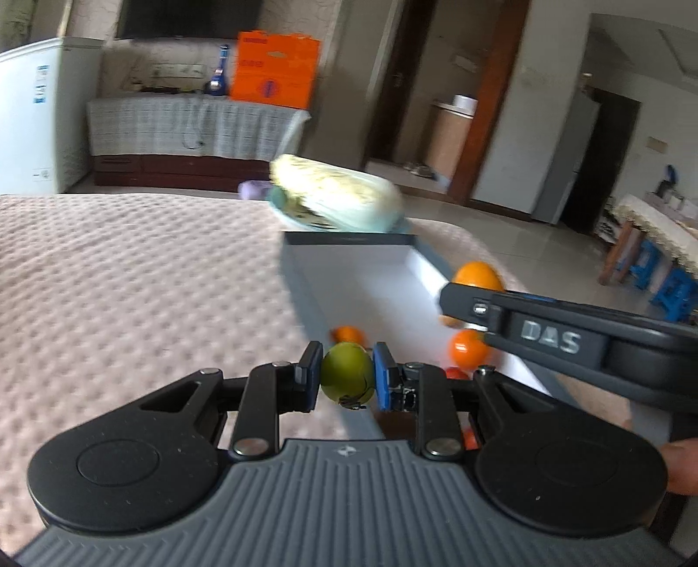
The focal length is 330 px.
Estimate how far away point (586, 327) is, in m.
0.072
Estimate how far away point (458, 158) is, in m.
2.620
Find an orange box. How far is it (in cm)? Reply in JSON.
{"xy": [275, 70], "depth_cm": 136.0}
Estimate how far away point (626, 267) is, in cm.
213.8
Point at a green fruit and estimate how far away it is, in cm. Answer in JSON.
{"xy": [347, 380], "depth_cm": 13.6}
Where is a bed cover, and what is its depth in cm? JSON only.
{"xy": [124, 294], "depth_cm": 25.4}
